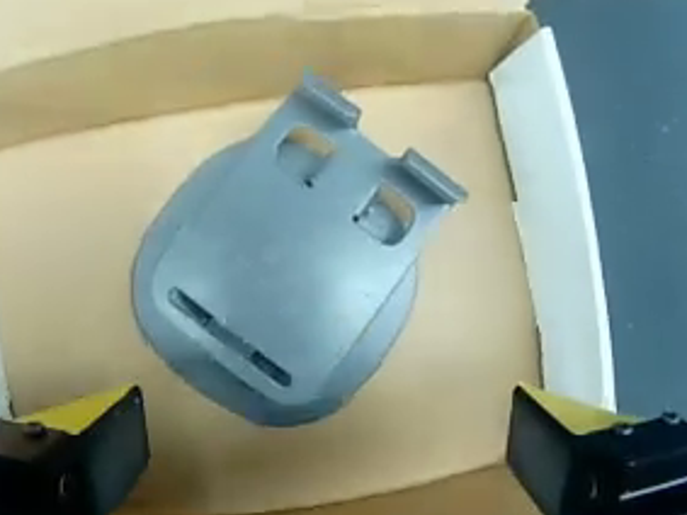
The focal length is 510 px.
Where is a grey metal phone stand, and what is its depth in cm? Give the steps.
Pixel: (277, 263)
Edges: (192, 388), (379, 146)
Size in pixels = sqrt((379 - 192)^2 + (388 - 146)^2) = 306 px
Actual size ≈ 9.8 cm
Depth = focal length * actual size / size in pixels = 510 * 9.8 / 306 = 16.3 cm
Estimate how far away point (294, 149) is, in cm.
16.1
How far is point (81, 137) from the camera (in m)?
0.163
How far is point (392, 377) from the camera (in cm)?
16.2
